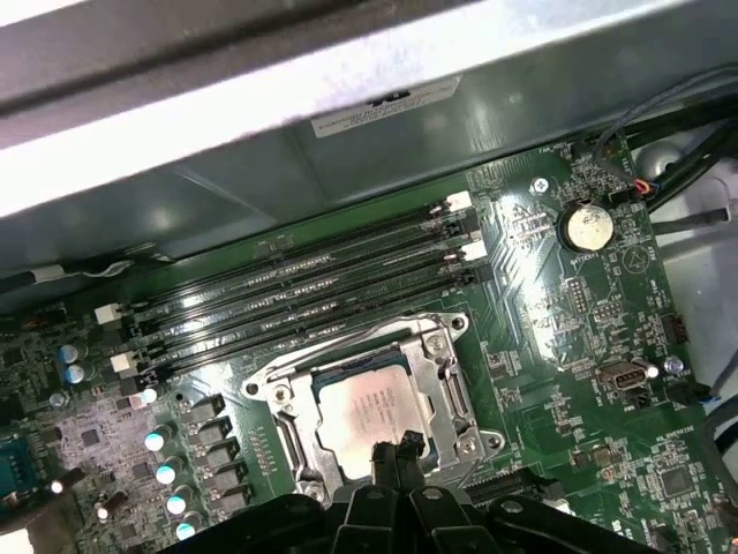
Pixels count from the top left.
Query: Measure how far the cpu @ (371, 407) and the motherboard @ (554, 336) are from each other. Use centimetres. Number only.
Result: 8.7
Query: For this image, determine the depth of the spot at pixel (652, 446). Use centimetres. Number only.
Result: 20.7
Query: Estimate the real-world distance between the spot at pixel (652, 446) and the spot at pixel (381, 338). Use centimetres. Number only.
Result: 13.5
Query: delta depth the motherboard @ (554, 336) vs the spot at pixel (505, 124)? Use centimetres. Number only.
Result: 6.2
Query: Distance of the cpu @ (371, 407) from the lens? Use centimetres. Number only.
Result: 19.5
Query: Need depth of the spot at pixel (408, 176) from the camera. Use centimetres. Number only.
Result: 18.6
